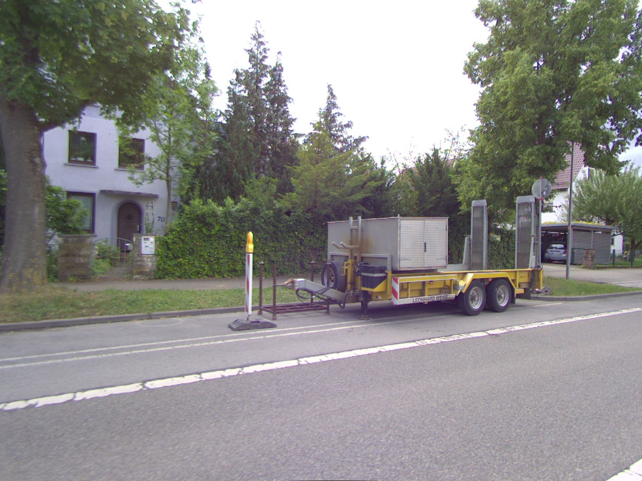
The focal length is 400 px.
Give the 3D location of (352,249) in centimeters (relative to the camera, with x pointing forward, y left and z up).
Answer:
(855, -69, -19)

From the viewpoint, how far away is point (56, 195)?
40.6 feet

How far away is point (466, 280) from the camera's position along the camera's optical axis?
8581mm

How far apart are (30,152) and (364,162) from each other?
10.9 m

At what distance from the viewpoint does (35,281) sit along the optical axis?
7.93 meters

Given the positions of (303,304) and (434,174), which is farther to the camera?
(434,174)

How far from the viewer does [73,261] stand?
10993 mm

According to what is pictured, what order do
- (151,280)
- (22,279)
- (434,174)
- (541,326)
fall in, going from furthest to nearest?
(434,174)
(151,280)
(22,279)
(541,326)

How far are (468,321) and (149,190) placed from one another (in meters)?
15.6

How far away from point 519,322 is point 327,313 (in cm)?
384

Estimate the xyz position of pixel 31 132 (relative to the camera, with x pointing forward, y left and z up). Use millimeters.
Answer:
(7834, 5565, 2006)

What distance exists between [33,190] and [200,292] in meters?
3.78

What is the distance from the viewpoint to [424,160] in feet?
61.5

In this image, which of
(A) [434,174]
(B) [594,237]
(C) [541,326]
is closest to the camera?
(C) [541,326]

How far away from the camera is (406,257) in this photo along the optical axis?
7599 millimetres

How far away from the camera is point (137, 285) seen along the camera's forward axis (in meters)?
10.3

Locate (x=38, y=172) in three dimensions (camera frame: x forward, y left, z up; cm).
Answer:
(793, 550, 126)

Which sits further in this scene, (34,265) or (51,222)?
(51,222)

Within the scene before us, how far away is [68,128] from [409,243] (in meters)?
7.76

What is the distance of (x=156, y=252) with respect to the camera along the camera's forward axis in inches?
473

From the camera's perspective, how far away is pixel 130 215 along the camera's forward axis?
18.7 m

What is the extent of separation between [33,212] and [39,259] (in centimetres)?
89

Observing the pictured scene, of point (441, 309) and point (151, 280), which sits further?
point (151, 280)
